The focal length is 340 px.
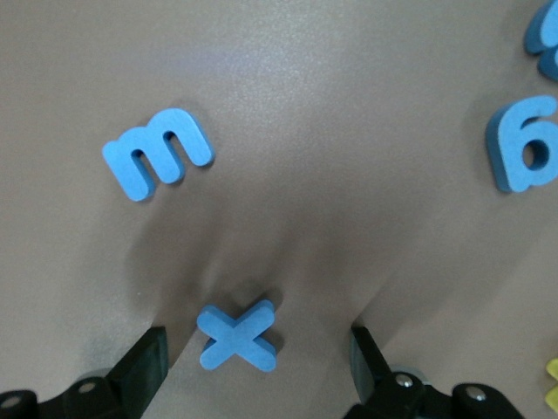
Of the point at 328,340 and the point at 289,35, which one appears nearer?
the point at 289,35

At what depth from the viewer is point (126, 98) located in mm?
125

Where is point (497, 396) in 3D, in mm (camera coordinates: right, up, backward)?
(62, -53, -95)

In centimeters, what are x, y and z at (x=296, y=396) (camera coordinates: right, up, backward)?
(0.7, -8.2, -14.9)

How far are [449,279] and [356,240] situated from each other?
0.043 meters

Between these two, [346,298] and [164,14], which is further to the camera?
[346,298]

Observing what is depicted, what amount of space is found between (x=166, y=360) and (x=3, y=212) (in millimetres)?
89

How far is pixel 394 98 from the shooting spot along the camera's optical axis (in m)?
0.126

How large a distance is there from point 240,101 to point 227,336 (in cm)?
9.2

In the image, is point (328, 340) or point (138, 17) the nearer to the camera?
point (138, 17)

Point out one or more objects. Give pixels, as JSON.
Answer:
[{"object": "yellow letter", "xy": [554, 401]}]

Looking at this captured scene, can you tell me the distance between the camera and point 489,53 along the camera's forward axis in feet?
0.406

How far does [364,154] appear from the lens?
0.426ft

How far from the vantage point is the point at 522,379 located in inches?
5.84

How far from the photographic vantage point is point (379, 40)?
0.402 feet

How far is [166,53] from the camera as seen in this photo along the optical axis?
4.82 inches

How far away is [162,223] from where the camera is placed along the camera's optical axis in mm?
134

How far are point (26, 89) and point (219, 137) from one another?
7.3 centimetres
